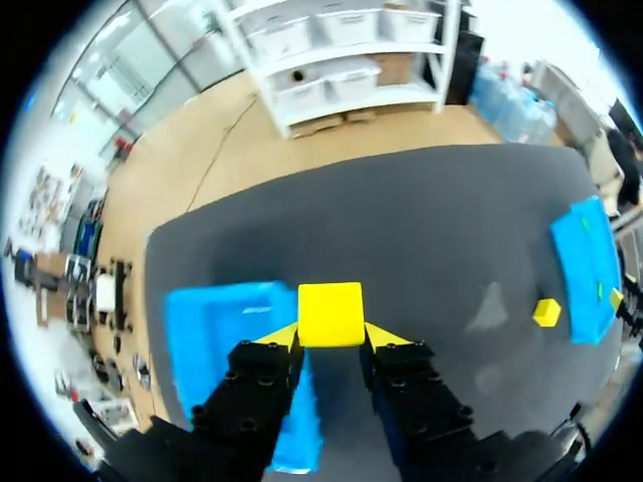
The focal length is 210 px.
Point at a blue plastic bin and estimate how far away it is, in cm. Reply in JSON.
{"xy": [208, 320], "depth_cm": 26.1}
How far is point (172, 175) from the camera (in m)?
1.441
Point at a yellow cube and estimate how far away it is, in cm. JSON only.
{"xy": [332, 310], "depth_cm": 10.0}
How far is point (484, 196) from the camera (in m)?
0.250
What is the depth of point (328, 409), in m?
0.207
